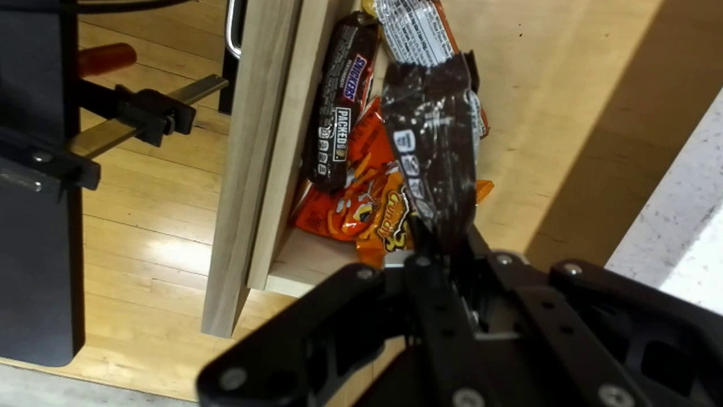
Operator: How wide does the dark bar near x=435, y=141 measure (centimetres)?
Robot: 2.6 cm or so.
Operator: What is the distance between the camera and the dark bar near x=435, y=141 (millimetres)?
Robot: 126 mm.
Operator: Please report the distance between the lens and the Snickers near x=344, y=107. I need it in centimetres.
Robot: The depth is 28.2 cm.
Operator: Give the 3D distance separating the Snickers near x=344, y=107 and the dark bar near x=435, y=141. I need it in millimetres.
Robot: I get 167 mm.
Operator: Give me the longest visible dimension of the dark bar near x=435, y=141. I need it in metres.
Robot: Estimated 0.054 m.
